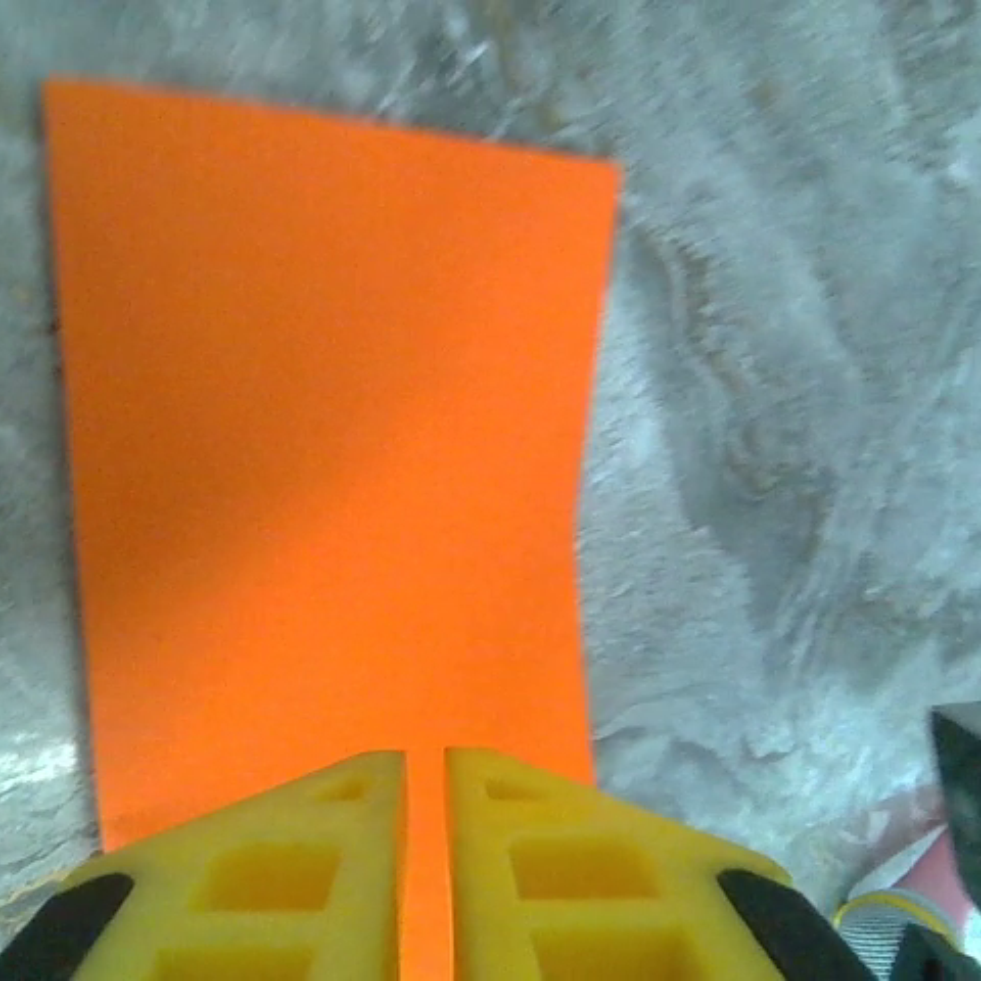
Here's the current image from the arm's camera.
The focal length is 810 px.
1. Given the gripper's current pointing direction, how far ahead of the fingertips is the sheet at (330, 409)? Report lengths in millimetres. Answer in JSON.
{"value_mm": 44}
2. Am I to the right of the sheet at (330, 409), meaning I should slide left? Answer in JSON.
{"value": true}
